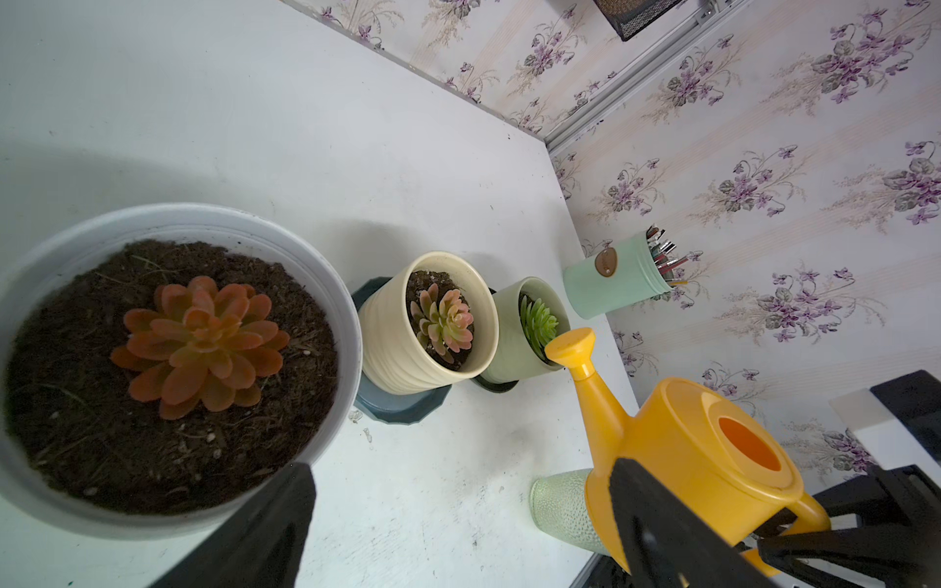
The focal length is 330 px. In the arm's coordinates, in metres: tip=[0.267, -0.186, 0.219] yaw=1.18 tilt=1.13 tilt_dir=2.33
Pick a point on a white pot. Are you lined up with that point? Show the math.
White pot: at (80, 248)
Where the gripper would land if it went straight down: (269, 480)
Offset right in the image ≈ -0.116 m
Offset up in the image ≈ 0.077 m
Image right, in the arm's axes = (cos(yaw), sin(yaw)) = (cos(1.18), sin(1.18)) = (0.381, 0.925)
Image up, in the arm's axes = (-sin(yaw), cos(yaw)) = (-0.925, 0.381)
Move = offset right × image right + offset up × image up = -0.116 × (0.381, 0.925) + 0.077 × (-0.925, 0.381) = (-0.115, -0.078) m
Goal = tip + move = (0.267, -0.186) + (-0.115, -0.078) = (0.152, -0.264) m
Distance to move = √((-0.115)² + (-0.078)²) = 0.139 m
Lined up (within 0.02 m)? 0.139 ≥ 0.02, so no
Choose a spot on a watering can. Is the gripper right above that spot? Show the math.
Watering can: at (704, 448)
Where the gripper would land if it went straight down: (269, 480)
Offset right in the image ≈ 0.191 m
Offset up in the image ≈ 0.016 m
Image right, in the arm's axes = (cos(yaw), sin(yaw)) = (cos(1.18), sin(1.18)) = (0.381, 0.925)
Image up, in the arm's axes = (-sin(yaw), cos(yaw)) = (-0.925, 0.381)
Move = offset right × image right + offset up × image up = 0.191 × (0.381, 0.925) + 0.016 × (-0.925, 0.381) = (0.058, 0.183) m
Goal = tip + move = (0.267, -0.186) + (0.058, 0.183) = (0.325, -0.003) m
Distance to move = √(0.058² + 0.183²) = 0.192 m
Lined up (within 0.02 m)? 0.192 ≥ 0.02, so no
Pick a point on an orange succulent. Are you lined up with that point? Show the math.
Orange succulent: at (204, 344)
Where the gripper would land if it went straight down: (269, 480)
Offset right in the image ≈ -0.066 m
Offset up in the image ≈ 0.048 m
Image right, in the arm's axes = (cos(yaw), sin(yaw)) = (cos(1.18), sin(1.18)) = (0.381, 0.925)
Image up, in the arm's axes = (-sin(yaw), cos(yaw)) = (-0.925, 0.381)
Move = offset right × image right + offset up × image up = -0.066 × (0.381, 0.925) + 0.048 × (-0.925, 0.381) = (-0.070, -0.043) m
Goal = tip + move = (0.267, -0.186) + (-0.070, -0.043) = (0.197, -0.229) m
Distance to move = √((-0.070)² + (-0.043)²) = 0.082 m
Lined up (within 0.02 m)? 0.082 ≥ 0.02, so no
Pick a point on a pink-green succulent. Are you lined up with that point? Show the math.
Pink-green succulent: at (446, 319)
Where the gripper would land if it went straight down: (269, 480)
Offset right in the image ≈ 0.087 m
Offset up in the image ≈ 0.113 m
Image right, in the arm's axes = (cos(yaw), sin(yaw)) = (cos(1.18), sin(1.18)) = (0.381, 0.925)
Image up, in the arm's axes = (-sin(yaw), cos(yaw)) = (-0.925, 0.381)
Move = offset right × image right + offset up × image up = 0.087 × (0.381, 0.925) + 0.113 × (-0.925, 0.381) = (-0.071, 0.124) m
Goal = tip + move = (0.267, -0.186) + (-0.071, 0.124) = (0.196, -0.062) m
Distance to move = √((-0.071)² + 0.124²) = 0.143 m
Lined up (within 0.02 m)? 0.143 ≥ 0.02, so no
